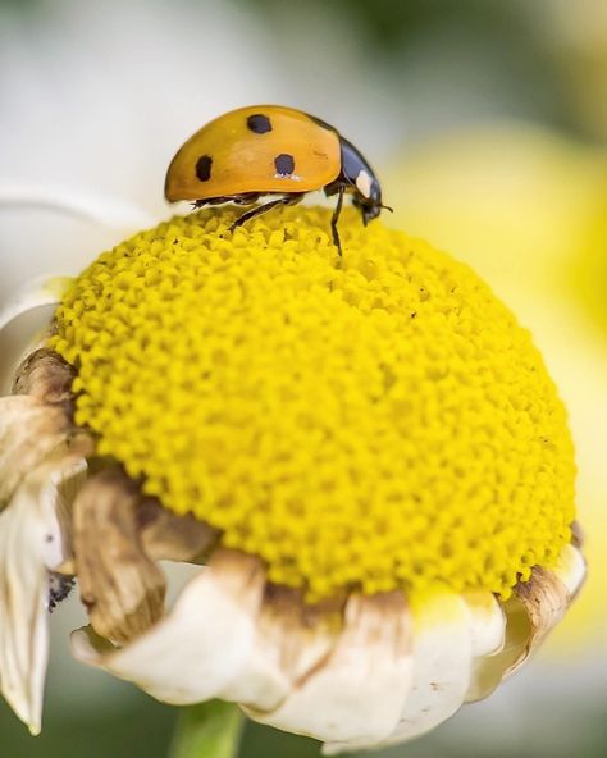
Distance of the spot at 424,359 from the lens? The spot at 424,359 sits about 6.9 centimeters away.
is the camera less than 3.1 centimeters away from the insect No.
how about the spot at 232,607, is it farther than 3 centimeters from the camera Yes.
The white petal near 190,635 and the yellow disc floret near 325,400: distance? Around 0.8 centimeters, point to point.
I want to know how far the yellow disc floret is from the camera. 6.6 centimeters or so.
